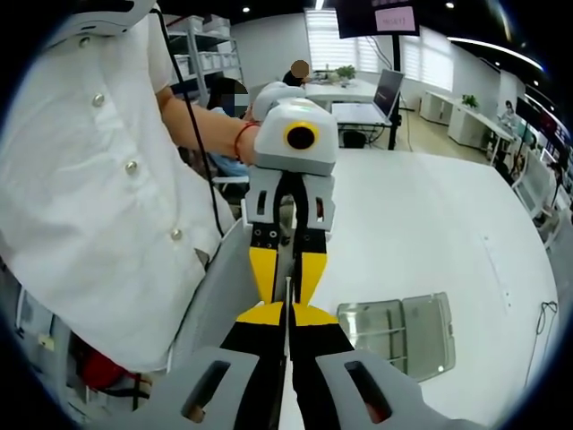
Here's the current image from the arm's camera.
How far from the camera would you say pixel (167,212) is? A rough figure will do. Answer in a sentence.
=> That's 7 in.
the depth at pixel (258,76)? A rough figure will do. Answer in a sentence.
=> The depth is 130 in.
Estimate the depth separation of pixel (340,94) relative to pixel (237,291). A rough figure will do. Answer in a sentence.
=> It's 54 in deeper.
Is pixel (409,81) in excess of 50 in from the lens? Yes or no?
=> Yes
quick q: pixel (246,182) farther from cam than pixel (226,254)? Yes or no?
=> Yes
